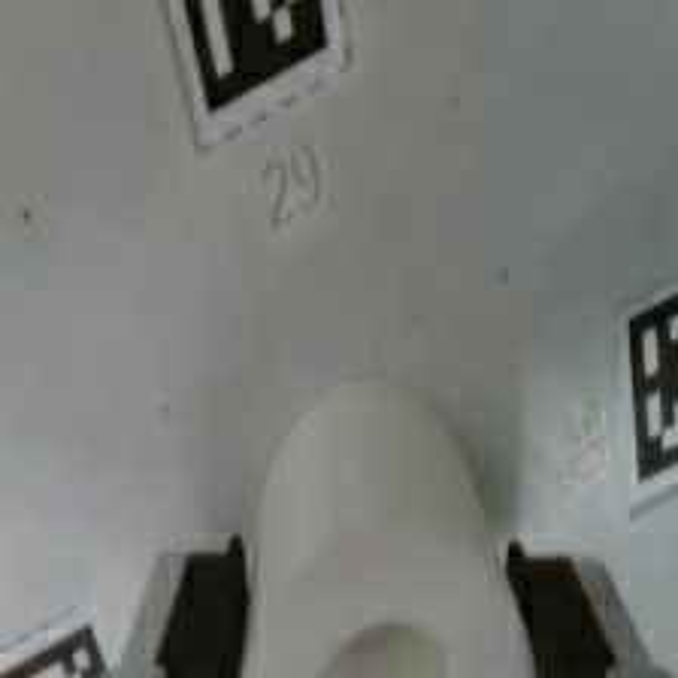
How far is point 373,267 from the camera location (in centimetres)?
8.3

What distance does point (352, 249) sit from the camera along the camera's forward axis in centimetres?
8.2
